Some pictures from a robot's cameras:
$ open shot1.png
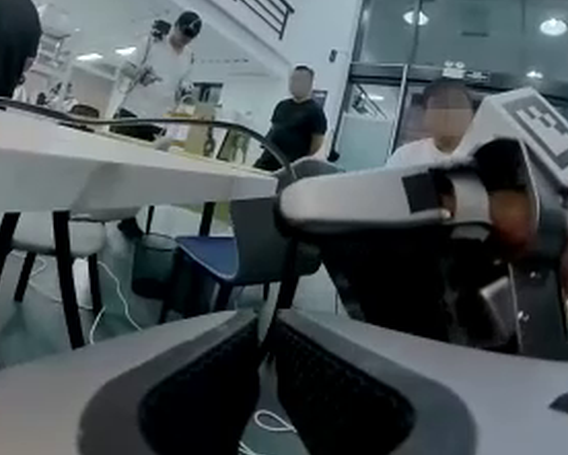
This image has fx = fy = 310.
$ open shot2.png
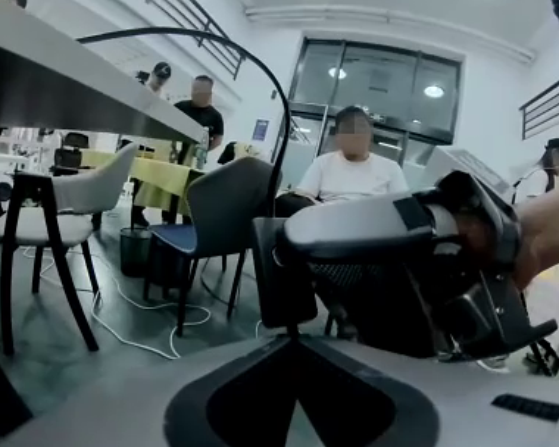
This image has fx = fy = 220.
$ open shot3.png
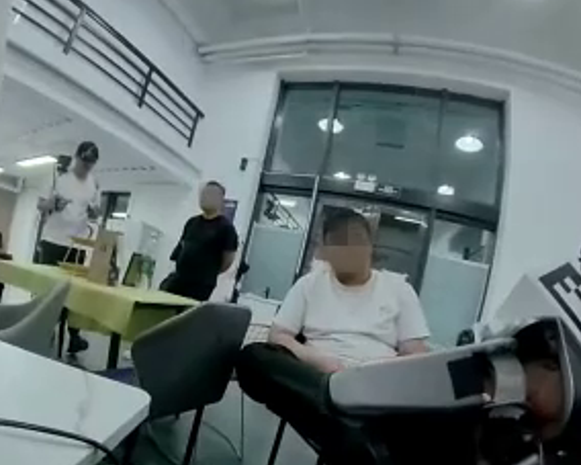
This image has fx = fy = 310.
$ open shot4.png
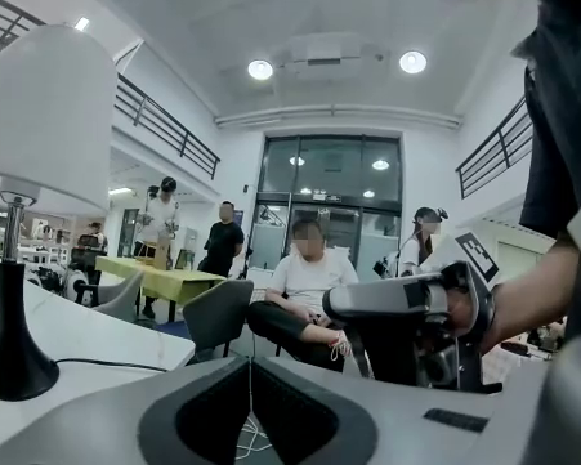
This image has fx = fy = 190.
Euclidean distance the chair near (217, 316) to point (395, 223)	4.32 m
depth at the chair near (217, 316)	0.82 m
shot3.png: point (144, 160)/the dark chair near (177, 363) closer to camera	The dark chair near (177, 363)
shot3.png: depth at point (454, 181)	4.29 m
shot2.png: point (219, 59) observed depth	3.80 m
